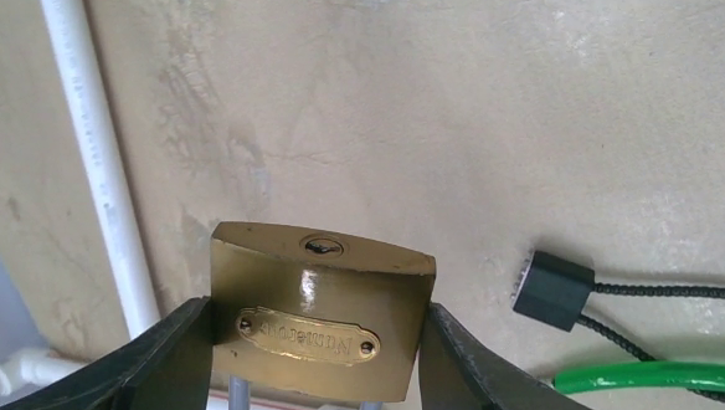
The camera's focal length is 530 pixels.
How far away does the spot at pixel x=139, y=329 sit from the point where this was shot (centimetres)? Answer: 40.6 centimetres or so.
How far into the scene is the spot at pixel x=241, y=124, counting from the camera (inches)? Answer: About 13.5 inches.
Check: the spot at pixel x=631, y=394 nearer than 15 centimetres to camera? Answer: no
